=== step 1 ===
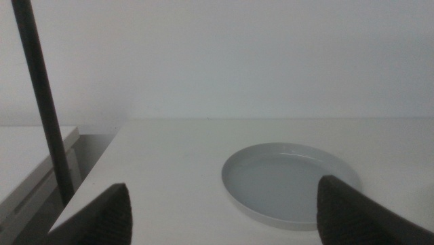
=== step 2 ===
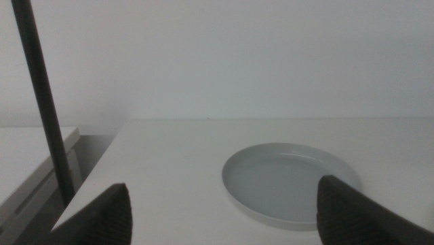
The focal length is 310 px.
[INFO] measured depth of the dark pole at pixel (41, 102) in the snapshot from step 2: 39.0 centimetres
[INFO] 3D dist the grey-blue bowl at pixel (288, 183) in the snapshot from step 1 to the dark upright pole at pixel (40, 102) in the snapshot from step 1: 34.0 centimetres
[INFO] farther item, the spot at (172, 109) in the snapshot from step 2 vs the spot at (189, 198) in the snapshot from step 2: the spot at (172, 109) in the snapshot from step 2
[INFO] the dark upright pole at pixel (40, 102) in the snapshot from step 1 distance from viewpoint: 38.9 centimetres
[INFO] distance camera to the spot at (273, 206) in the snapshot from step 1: 38.0 centimetres
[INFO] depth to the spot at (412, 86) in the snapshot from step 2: 59.7 centimetres
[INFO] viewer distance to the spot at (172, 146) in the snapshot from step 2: 54.1 centimetres
